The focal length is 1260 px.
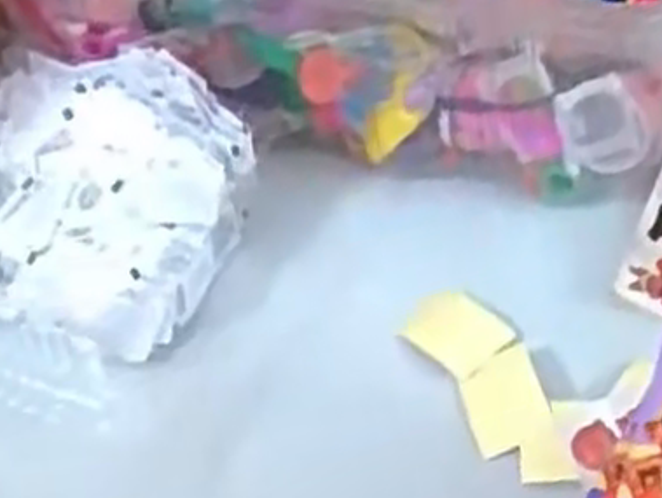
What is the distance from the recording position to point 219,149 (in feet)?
1.714

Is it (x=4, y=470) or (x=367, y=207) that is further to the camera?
(x=367, y=207)

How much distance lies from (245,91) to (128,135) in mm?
53

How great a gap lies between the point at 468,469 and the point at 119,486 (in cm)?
13.3

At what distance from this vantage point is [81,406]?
50.5 cm

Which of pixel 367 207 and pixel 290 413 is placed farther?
pixel 367 207

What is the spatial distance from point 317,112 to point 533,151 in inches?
3.99

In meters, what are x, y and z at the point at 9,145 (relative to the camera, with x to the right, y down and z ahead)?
(-0.141, -0.045, 0.562)

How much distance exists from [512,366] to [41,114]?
23.2cm

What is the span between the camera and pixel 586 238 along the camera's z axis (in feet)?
1.697

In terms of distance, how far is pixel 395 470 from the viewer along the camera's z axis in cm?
47.2

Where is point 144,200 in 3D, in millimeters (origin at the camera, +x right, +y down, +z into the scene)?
(-78, -20, 532)

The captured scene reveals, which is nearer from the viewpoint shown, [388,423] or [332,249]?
[388,423]

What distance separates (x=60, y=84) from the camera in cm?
55.1

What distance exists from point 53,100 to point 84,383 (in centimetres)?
12.7

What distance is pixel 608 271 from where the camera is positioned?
19.87 inches

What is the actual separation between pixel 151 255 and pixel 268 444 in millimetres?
94

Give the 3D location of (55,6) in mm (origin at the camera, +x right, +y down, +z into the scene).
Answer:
(-126, -111, 583)

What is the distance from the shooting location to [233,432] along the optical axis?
19.47 inches

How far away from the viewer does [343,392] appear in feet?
1.625

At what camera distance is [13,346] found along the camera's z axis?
0.525 metres
